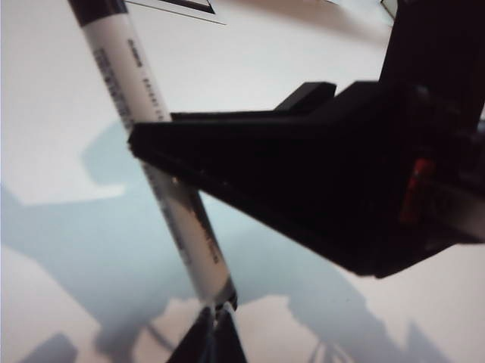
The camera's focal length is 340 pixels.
vertical gripper-frame offset to the marker at (103, 19)? Reply in plain English.
Answer:
Should be 73 millimeters up.
What left-right shift would put the TCP in line with the marker at (103, 19)? Reply in plain English.
Answer:
Something like 30 millimeters to the left.
How far in the gripper's pointing direction does the marker at (103, 19) lie beyond the fingertips? Reply in plain English.
Answer:
About 36 millimeters, forward only.
